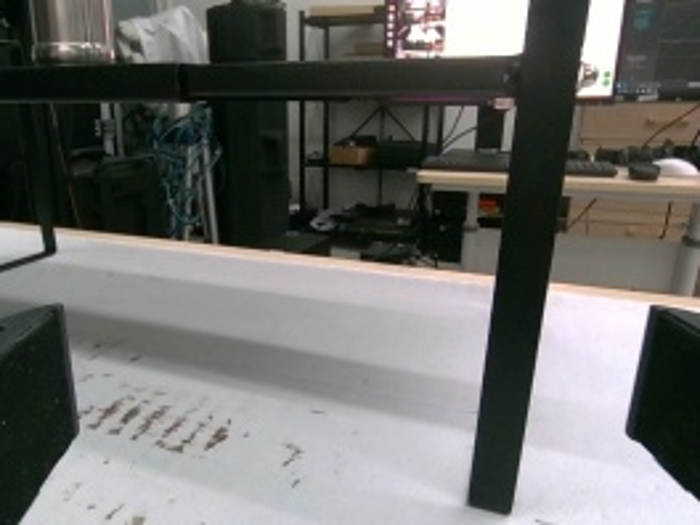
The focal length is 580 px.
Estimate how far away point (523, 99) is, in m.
0.155
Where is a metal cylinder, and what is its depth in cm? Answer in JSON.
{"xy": [80, 19], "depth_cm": 29.1}
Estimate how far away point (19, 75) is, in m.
0.228
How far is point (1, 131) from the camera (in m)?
1.984
